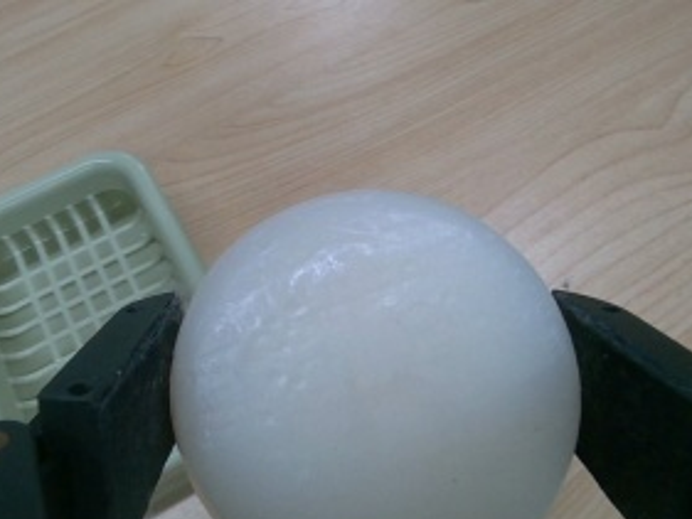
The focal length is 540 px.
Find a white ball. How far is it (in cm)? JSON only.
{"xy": [375, 389], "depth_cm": 7.3}
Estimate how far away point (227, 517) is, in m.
0.076
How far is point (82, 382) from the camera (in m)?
0.069
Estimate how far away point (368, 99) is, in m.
0.247
